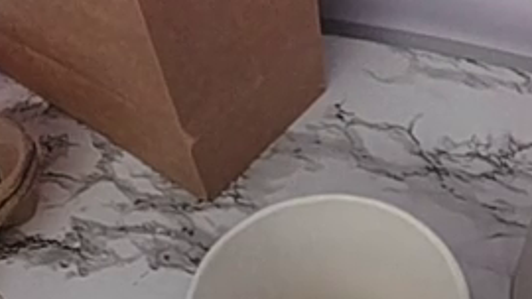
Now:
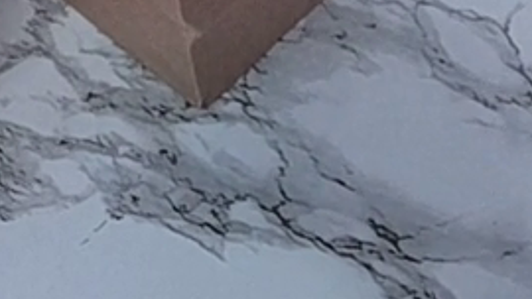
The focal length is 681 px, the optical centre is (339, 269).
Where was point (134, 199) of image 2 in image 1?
[166, 257]
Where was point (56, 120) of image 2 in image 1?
[116, 217]
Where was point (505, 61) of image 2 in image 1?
[409, 150]
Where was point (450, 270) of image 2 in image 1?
hidden
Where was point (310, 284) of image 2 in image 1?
hidden
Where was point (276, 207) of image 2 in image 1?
hidden
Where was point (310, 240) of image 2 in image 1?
hidden
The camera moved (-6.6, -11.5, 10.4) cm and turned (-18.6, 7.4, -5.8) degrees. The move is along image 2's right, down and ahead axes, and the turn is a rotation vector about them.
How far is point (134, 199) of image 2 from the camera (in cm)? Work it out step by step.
Match in image 1: (166, 257)
Lens distortion: too large to triangulate
Depth by eye ≈ 24.9 cm
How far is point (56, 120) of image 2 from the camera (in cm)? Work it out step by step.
Match in image 1: (116, 217)
Lens distortion: too large to triangulate
Depth by eye ≈ 25.3 cm
